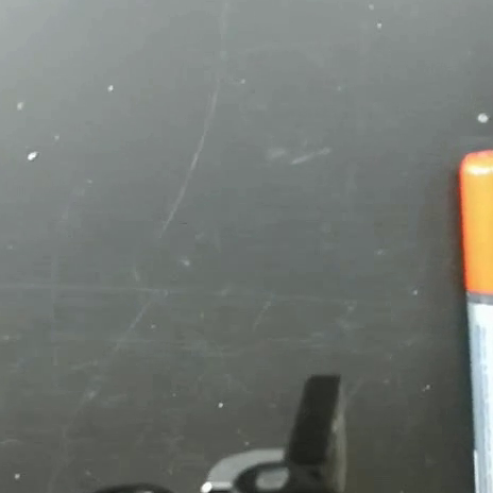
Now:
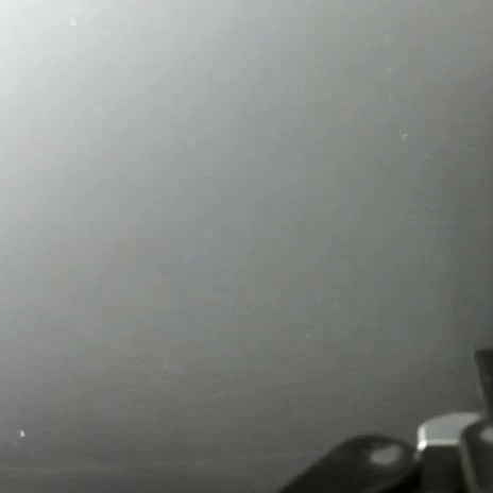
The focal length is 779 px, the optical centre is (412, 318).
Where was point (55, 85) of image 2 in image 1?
out of view
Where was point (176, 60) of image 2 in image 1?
out of view
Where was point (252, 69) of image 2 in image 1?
out of view
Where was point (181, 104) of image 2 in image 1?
out of view
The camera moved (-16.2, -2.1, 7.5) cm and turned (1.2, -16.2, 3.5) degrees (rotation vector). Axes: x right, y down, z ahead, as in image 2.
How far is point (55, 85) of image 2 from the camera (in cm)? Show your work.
In image 1: out of view, so can't triangulate
Depth by eye ≈ 18.5 cm
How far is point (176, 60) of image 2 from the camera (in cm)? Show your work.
In image 1: out of view, so can't triangulate
Depth by eye ≈ 17.7 cm
